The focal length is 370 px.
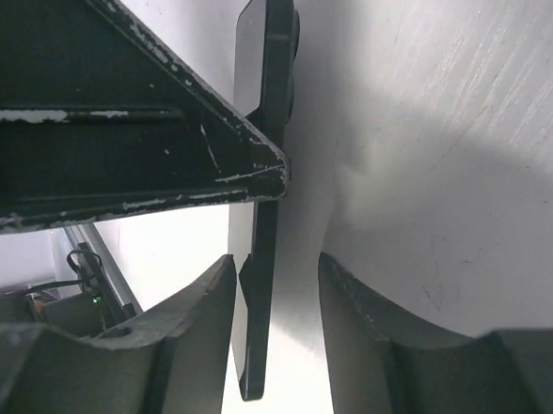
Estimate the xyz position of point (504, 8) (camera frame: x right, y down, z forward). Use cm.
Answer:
(5.7, -4.9, 9.1)

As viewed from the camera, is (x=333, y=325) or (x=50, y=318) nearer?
(x=333, y=325)

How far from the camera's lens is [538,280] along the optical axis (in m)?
0.10

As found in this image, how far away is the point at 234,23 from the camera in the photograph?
0.17 m

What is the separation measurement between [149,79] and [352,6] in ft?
0.24

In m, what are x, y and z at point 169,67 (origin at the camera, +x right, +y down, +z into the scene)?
(-0.026, -0.034, 0.091)

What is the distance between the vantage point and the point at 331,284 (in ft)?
0.37

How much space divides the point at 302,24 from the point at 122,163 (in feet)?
0.30

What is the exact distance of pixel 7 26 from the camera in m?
0.08

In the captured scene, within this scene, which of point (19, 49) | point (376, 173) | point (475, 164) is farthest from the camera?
point (376, 173)

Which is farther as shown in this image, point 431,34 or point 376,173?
point 376,173

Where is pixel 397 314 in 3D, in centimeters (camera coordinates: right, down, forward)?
(2.8, 2.5, 8.4)

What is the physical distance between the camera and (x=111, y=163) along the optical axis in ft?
0.29

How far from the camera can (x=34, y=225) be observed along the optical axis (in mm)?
81

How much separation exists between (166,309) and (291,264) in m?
0.09

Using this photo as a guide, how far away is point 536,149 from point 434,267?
4.5 cm

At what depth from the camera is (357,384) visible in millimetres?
73

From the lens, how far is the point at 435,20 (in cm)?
10.4

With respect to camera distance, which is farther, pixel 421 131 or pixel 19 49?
pixel 421 131

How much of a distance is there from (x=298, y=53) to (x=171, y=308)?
10.7cm

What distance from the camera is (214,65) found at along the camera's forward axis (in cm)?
18.8

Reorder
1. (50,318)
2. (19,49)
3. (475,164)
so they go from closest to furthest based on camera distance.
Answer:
(19,49) < (475,164) < (50,318)

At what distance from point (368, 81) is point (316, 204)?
0.05m
